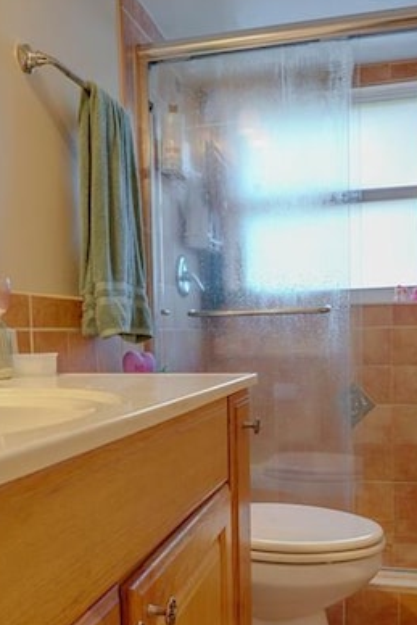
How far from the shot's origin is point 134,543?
2.12ft

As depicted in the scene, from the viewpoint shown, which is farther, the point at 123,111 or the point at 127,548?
the point at 123,111

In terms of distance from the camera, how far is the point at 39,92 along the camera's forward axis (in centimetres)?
154

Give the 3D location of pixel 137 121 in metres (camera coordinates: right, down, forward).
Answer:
(-0.23, -0.63, 2.14)

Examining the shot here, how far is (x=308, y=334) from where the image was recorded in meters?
2.14

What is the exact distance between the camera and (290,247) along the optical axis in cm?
215

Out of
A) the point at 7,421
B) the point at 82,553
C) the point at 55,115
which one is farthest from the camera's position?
the point at 55,115

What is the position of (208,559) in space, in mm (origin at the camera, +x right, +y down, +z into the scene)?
(1, 373, 875)

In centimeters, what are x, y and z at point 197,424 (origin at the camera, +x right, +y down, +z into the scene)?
(-1, 16, 85)

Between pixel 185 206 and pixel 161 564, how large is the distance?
1.70 meters

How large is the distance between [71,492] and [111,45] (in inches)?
68.1

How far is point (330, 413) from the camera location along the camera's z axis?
2120 millimetres

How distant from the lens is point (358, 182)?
220 centimetres

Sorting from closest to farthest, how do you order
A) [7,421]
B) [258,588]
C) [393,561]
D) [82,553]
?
[82,553], [7,421], [258,588], [393,561]

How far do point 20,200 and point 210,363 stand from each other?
1019 mm

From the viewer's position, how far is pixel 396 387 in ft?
8.39

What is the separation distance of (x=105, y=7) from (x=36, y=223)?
831 millimetres

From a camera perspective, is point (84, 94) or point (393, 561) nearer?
point (84, 94)

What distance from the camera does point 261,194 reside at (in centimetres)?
218

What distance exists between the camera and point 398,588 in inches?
68.3

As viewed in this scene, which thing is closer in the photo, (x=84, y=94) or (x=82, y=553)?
(x=82, y=553)

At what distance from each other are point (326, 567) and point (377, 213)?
1757 millimetres

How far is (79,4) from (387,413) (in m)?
1.87
